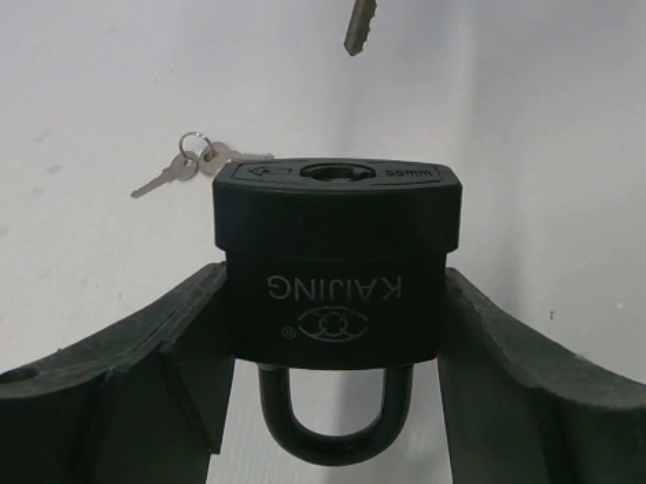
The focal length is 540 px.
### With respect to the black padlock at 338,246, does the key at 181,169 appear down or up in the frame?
Up.

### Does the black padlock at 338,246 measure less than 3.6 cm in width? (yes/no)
No.

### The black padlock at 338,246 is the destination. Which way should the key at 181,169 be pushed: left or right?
Right.

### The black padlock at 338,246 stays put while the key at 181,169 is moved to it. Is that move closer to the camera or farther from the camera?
Closer.

